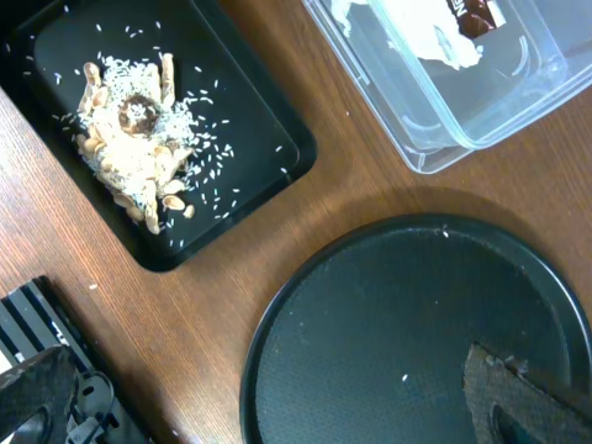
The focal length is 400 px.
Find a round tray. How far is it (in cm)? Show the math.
Location: (427, 284)
Edges: (258, 329), (590, 329)
Apparent size = 590 - 258 = 332 px
True size ~ 33.7 cm
Depth = focal length * true size / apparent size = 400 * 33.7 / 332 = 40.6 cm
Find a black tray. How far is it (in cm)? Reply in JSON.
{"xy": [196, 35], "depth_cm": 37.3}
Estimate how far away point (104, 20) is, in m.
0.37
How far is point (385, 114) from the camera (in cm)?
38.5
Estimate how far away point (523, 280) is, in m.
0.41
